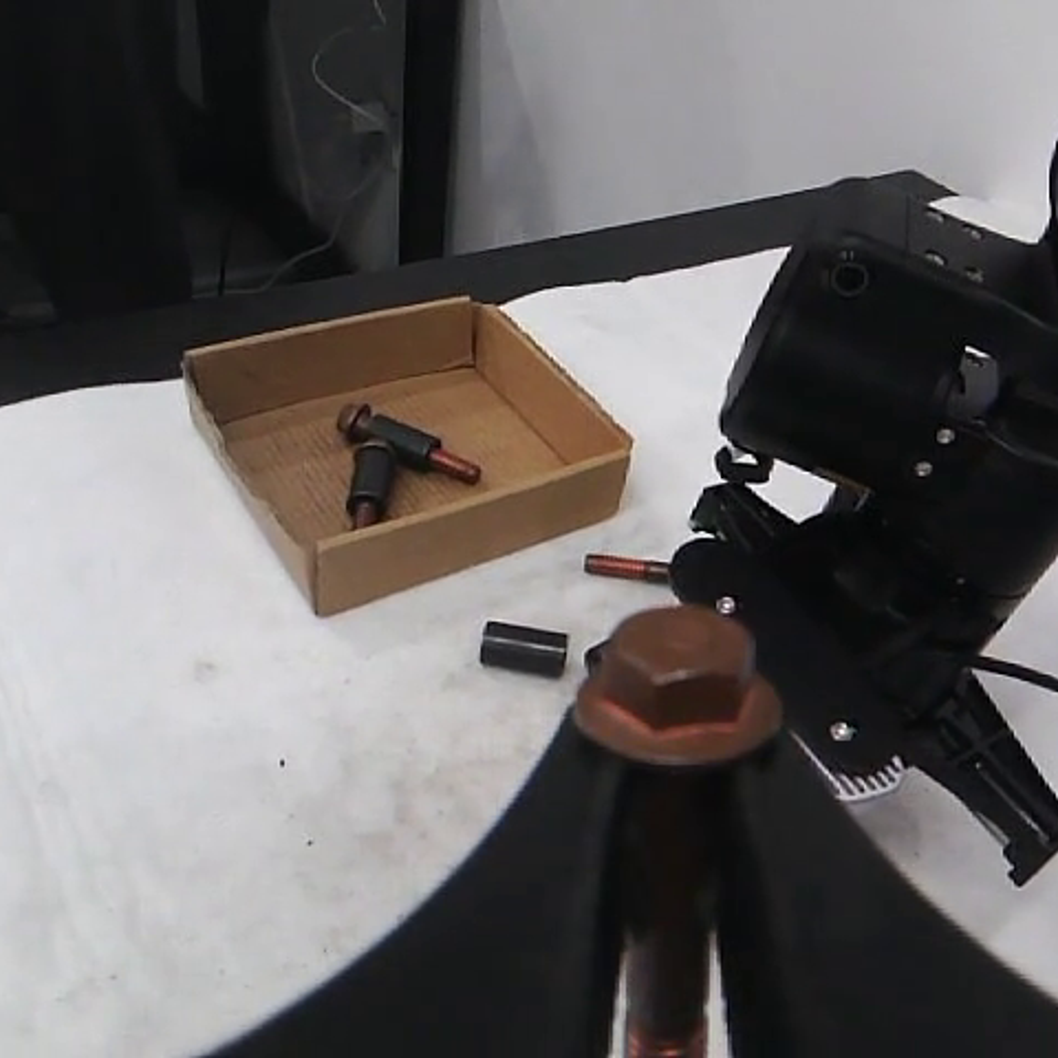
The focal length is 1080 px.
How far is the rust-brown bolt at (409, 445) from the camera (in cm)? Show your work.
True span ≈ 7.7 cm
Edges: (340, 413), (480, 478)
Apparent span = √((480 - 340)² + (478 - 413)²) = 154 px
Distance = focal length × true span / apparent span = 1080 × 7.7 / 154 = 54.0 cm
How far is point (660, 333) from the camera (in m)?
0.670
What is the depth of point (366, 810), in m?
0.381
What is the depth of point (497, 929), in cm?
7.4
